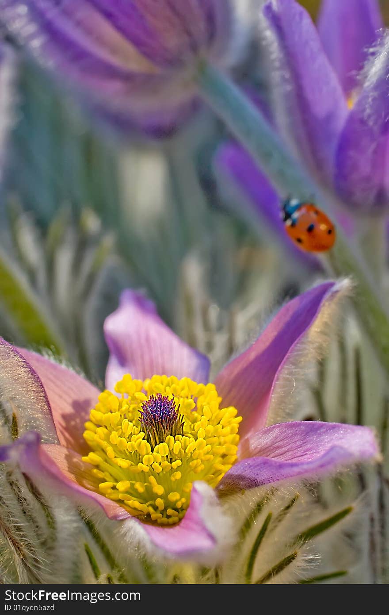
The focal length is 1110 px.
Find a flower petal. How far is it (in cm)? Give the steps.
Location: (299, 452)
Endpoints: (220, 482), (373, 435)
Apparent size = √((373 − 220)² + (482 − 435)²) = 160 px
True size ≈ 1.7 cm
Depth = focal length × true size / apparent size = 1110 × 1.7 / 160 = 11.8 cm
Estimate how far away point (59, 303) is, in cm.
17.7
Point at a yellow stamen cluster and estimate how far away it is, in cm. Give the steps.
Location: (168, 458)
Endpoints: (93, 473), (239, 416)
Apparent size = √((239 − 93)² + (473 − 416)²) = 157 px
True size ≈ 1.9 cm
Depth = focal length × true size / apparent size = 1110 × 1.9 / 157 = 13.4 cm
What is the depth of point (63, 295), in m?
0.178
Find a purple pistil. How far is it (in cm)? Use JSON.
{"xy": [160, 419], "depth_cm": 13.2}
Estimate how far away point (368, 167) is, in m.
0.140
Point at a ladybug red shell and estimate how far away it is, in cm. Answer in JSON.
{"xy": [308, 226], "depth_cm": 14.1}
